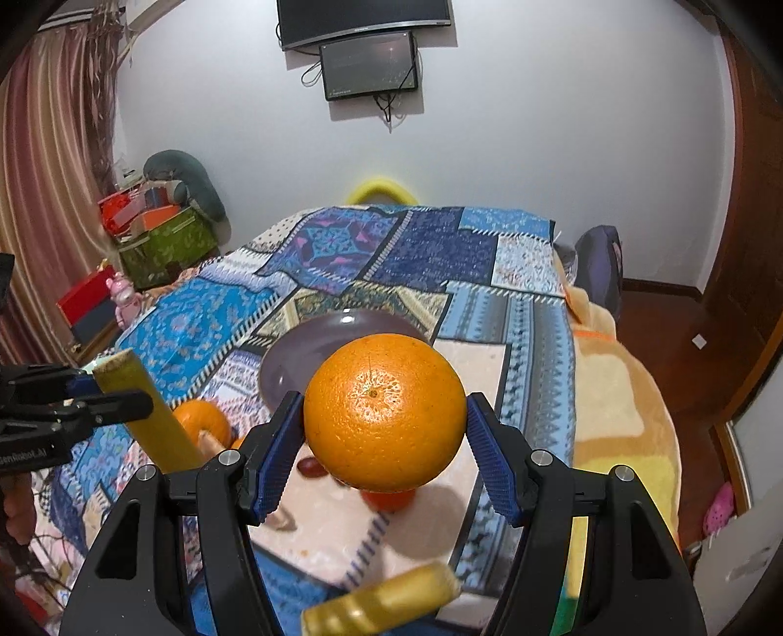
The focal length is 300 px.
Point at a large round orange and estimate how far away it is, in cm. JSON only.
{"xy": [384, 405], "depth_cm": 9.5}
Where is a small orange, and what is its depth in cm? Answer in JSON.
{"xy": [196, 416], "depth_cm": 23.5}
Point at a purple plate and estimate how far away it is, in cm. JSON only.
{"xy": [292, 361], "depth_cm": 34.4}
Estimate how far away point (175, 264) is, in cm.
104.7
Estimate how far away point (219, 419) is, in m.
0.253
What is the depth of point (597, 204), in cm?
110.7
